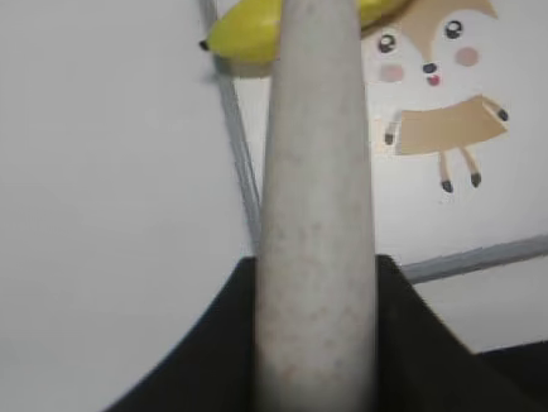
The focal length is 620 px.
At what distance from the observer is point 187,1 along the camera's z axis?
13.57 inches

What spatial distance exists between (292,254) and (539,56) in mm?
287

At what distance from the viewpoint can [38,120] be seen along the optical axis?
33.9cm

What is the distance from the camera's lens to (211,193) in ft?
1.07

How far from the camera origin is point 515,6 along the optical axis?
32.7cm

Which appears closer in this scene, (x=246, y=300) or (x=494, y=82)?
(x=246, y=300)

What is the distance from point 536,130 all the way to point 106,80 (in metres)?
0.23

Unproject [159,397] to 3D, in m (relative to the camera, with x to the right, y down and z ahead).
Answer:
(-0.013, 0.023, 0.077)

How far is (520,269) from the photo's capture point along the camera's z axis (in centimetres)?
31.0

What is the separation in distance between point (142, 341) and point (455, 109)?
199mm

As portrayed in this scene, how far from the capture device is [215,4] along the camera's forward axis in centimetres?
33.9

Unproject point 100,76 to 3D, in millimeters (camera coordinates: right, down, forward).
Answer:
(-93, -70, 341)

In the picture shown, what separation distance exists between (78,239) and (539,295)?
9.27 inches

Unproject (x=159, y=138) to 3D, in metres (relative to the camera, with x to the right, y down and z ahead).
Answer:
(-0.060, -0.036, 0.333)

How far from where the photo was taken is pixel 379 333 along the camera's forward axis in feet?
0.30

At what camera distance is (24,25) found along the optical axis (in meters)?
0.35

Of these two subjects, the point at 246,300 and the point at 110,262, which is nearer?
the point at 246,300

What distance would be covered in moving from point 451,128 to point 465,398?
263 mm

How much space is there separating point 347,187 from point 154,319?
24.5 cm

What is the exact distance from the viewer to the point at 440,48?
1.069ft

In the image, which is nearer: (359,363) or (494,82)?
(359,363)
